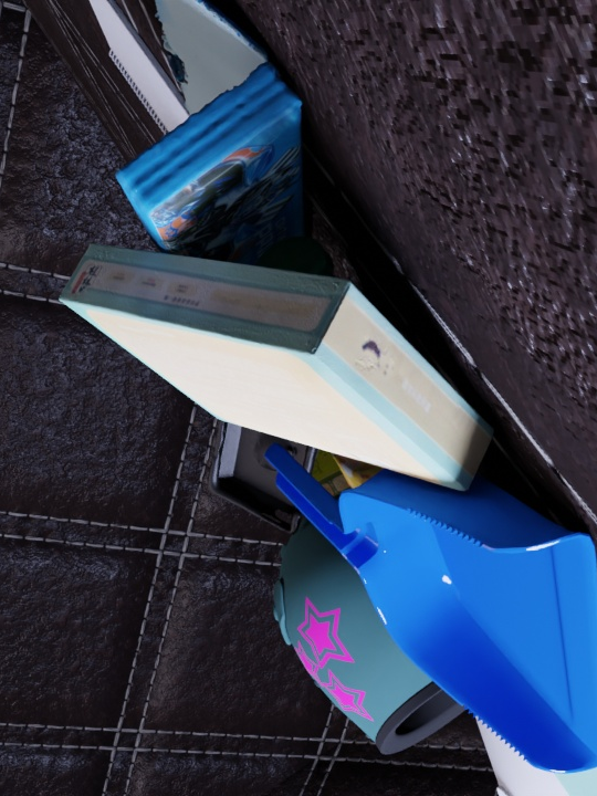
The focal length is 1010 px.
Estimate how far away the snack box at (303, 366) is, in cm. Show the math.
Endpoints: (63, 303), (489, 429)
Real span ~ 22.9 cm
Span in pixels = sqrt((489 - 63)**2 + (429 - 303)**2) = 444 px
Depth = focal length * real span / span in pixels = 1010 * 22.9 / 444 = 52.1 cm
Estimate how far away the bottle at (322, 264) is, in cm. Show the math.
Endpoints: (285, 239), (375, 474)
Real span ~ 15.9 cm
Span in pixels = sqrt((375 - 285)**2 + (474 - 239)**2) = 252 px
Depth = focal length * real span / span in pixels = 1010 * 15.9 / 252 = 63.7 cm
